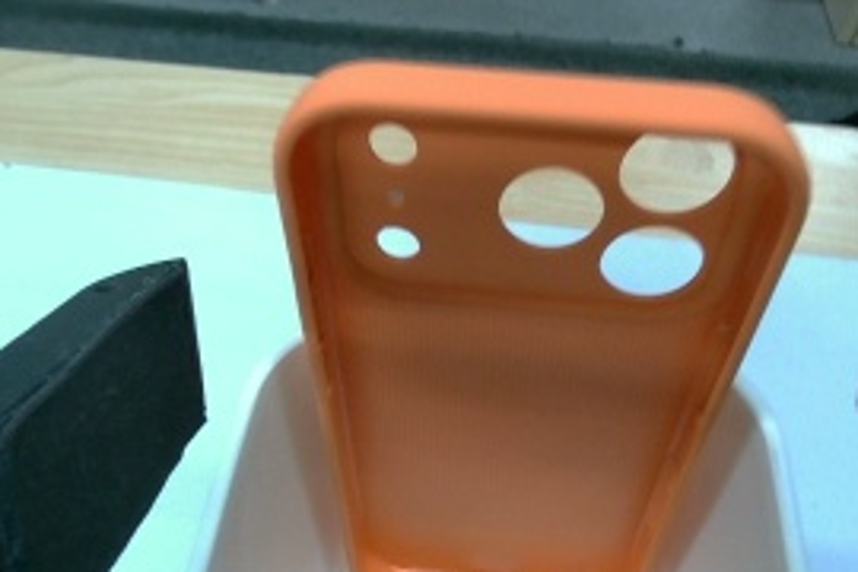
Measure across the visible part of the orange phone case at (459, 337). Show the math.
True size ≈ 7.0 cm
Endpoints: (305, 327), (740, 358)
Size in pixels = √((740 - 305)² + (358 - 327)²) = 436 px
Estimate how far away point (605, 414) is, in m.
0.128
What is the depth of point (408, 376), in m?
0.128
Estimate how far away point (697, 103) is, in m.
0.089
